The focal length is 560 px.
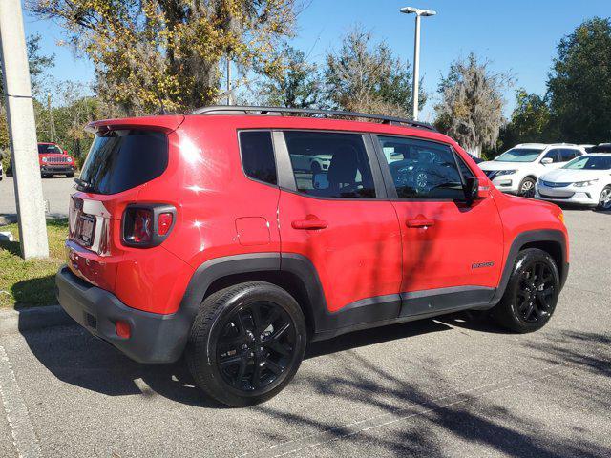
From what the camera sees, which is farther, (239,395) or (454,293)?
(454,293)

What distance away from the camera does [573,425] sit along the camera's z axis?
3301 millimetres

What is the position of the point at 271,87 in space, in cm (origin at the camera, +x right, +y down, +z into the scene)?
(-74, -311, 1224)

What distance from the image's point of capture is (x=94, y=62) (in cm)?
804

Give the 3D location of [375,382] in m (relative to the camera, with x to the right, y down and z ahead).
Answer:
(0.49, 1.06, 3.88)

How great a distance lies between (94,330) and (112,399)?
0.58 m

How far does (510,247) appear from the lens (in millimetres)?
4641

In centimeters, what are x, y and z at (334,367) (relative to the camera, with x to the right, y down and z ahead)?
(21, 102, 412)

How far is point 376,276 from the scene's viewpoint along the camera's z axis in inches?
152

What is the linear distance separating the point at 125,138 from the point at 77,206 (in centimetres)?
64

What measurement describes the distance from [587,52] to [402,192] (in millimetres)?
41960

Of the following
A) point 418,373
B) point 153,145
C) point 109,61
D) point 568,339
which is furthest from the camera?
point 109,61

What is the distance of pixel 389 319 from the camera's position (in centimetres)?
402

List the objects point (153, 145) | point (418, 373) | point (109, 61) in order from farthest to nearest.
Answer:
point (109, 61)
point (418, 373)
point (153, 145)

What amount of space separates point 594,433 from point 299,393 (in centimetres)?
177

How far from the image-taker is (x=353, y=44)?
27.2 meters

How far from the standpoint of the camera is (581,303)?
5969 mm

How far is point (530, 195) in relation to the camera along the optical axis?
16.5 meters

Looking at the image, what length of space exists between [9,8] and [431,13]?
15124 mm

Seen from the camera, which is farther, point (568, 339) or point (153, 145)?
point (568, 339)

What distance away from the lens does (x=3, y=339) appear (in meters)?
4.62

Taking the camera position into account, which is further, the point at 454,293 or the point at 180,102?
the point at 180,102

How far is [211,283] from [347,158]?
1.33 metres
